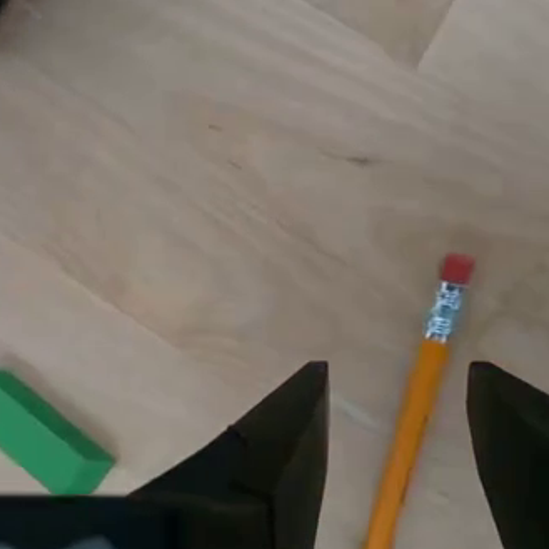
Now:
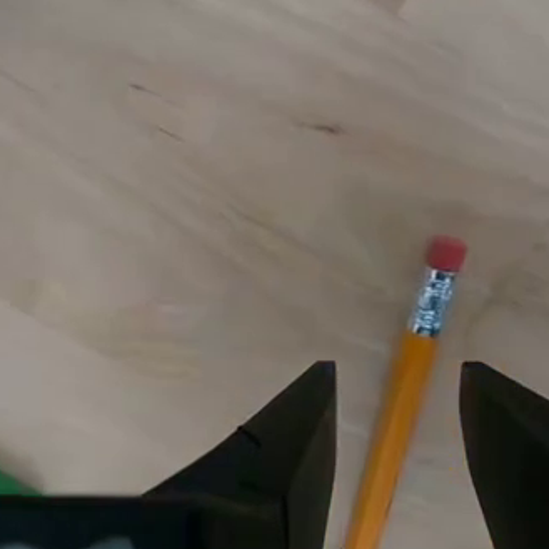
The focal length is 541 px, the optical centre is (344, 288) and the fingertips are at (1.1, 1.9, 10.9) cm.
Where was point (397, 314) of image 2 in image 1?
[414, 320]
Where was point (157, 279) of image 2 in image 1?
[218, 283]
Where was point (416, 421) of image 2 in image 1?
[429, 418]
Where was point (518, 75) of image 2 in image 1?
[523, 119]
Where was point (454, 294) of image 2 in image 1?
[463, 304]
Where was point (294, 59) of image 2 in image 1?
[333, 104]
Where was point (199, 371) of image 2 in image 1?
[248, 361]
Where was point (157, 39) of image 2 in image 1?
[228, 88]
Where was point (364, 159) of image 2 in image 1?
[390, 186]
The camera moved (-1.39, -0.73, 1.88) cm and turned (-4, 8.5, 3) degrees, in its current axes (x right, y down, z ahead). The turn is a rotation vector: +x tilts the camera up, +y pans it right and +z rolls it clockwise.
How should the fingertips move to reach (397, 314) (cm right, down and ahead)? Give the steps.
Match in image 1: (414, 320)
Lens distortion: small
Corrected for the turn = (414, 320) rotated by (4, -8.5, -3) degrees = (334, 280)
Parallax in x = 334 - 397 = -63 px
Pixels from centre = 334 - 344 = -10 px
Depth = (focal length · move right - pixels from centre · move ahead) / parallax = (541 · (-1.39) - (-10) · 1.88) / (-63) = (-751.99 - (-18.8)) / (-63) = -733.19 / (-63) = 11.6 cm
Right of the camera = (x - centre x) · depth / focal length = (397 - 344) · 11.6 / 541 = 1.1 cm
Down from the camera = (y - centre y) · depth / focal length = (314 - 288) · 11.6 / 541 = 0.6 cm
Offset = (right, down, depth) - fingertips = (1.1, 0.6, 11.6) - (1.1, 1.9, 10.9) = (0.0, -1.3, 0.7) cm
Is that point where the fingertips would close? maybe
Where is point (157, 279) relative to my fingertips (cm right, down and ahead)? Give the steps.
Match in image 1: (218, 283)
Lens distortion: small
Corrected for the turn = (218, 283) rotated by (4, -8.5, -3) degrees = (128, 253)
Parallax in x = 128 - 157 = -29 px
Pixels from centre = 128 - 344 = -216 px
Depth = (focal length · move right - pixels from centre · move ahead) / parallax = (541 · (-1.39) - (-216) · 1.88) / (-29) = (-751.99 - (-406.08)) / (-29) = -345.91 / (-29) = 11.9 cm
Right of the camera = (x - centre x) · depth / focal length = (157 - 344) · 11.9 / 541 = -4.1 cm
Down from the camera = (y - centre y) · depth / focal length = (279 - 288) · 11.9 / 541 = -0.2 cm
Offset = (right, down, depth) - fingertips = (-4.1, -0.2, 11.9) - (1.1, 1.9, 10.9) = (-5.2, -2.1, 1.0) cm
Is that point where the fingertips would close? no
